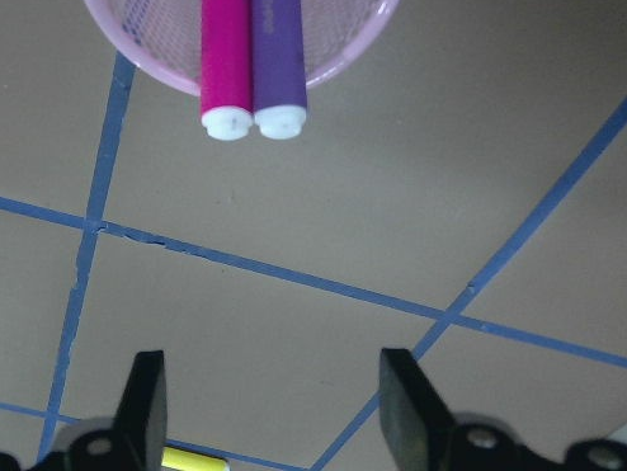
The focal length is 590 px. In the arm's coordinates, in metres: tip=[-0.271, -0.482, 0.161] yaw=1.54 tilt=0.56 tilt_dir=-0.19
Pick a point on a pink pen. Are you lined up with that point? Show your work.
Pink pen: pixel (226, 97)
Going straight down, the gripper lands at: (280, 85)
Gap right in the image: about -0.015 m
Gap up in the image: about 0.062 m (as if seen from straight overhead; perspective puts the point's pixel below the landing spot)
Image right, in the arm's axes = (cos(yaw), sin(yaw)) = (cos(1.54), sin(1.54)) = (0.031, 1.000)
Image up, in the arm's axes = (-sin(yaw), cos(yaw)) = (-1.000, 0.031)
Move = gap right * image right + gap up * image up = -0.015 * (0.031, 1.000) + 0.062 * (-1.000, 0.031) = (-0.062, -0.013) m
Goal = tip + move = (-0.271, -0.482) + (-0.062, -0.013) = (-0.333, -0.495) m
Length of the move = sqrt((-0.062)^2 + (-0.013)^2) = 0.063 m
Lined up (within 0.02 m)? 0.063 >= 0.02, so no
